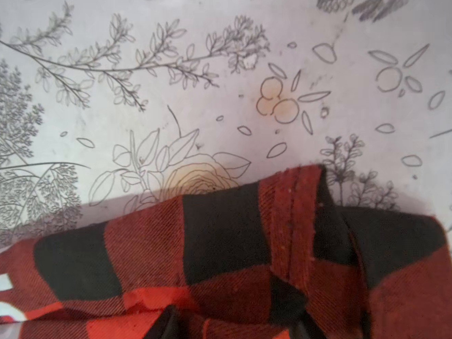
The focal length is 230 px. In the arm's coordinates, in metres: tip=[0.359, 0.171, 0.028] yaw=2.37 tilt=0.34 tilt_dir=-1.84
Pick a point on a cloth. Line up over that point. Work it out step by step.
Cloth: at (262, 266)
Going straight down, the gripper lands at: (237, 296)
Offset right in the picture ≈ 0.012 m
Offset up in the picture ≈ 0.025 m
Picture right, in the arm's axes = (cos(yaw), sin(yaw)) = (cos(2.37), sin(2.37)) = (-0.717, 0.697)
Picture up, in the arm's axes = (-sin(yaw), cos(yaw)) = (-0.697, -0.717)
Move = offset right · picture right + offset up · picture up = 0.012 · (-0.717, 0.697) + 0.025 · (-0.697, -0.717) = (-0.026, -0.010) m
New position = tip + move = (0.359, 0.171) + (-0.026, -0.010) = (0.333, 0.161) m
Distance to move = √((-0.026)² + (-0.010)²) = 0.028 m
Lined up before moving (within 0.02 m)? 0.028 ≥ 0.02, so no
